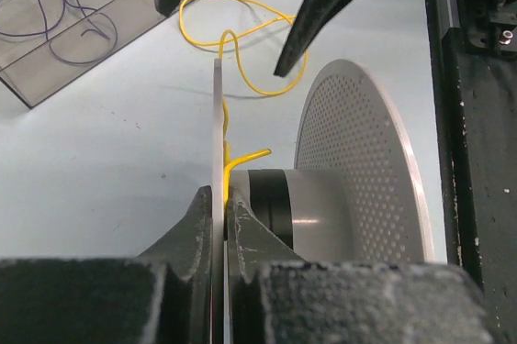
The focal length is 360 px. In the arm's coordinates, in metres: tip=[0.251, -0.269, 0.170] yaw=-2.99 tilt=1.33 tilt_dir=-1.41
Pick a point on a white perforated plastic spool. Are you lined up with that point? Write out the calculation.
White perforated plastic spool: at (353, 134)
Spot straight below the gripper: (230, 258)
Gap right in the picture ≈ 0.059 m
Gap up in the picture ≈ 0.028 m
Picture right, in the arm's axes = (cos(yaw), sin(yaw)) = (cos(-2.99), sin(-2.99)) = (-0.989, -0.151)
Picture up, in the arm's axes = (-sin(yaw), cos(yaw)) = (0.151, -0.989)
Move = gap right × picture right + gap up × picture up = 0.059 × (-0.989, -0.151) + 0.028 × (0.151, -0.989) = (-0.054, -0.037) m
Target = tip + move = (0.251, -0.269) + (-0.054, -0.037) = (0.197, -0.306) m
Length of the move = √((-0.054)² + (-0.037)²) = 0.065 m
Lined up (within 0.02 m)? 0.065 ≥ 0.02, so no
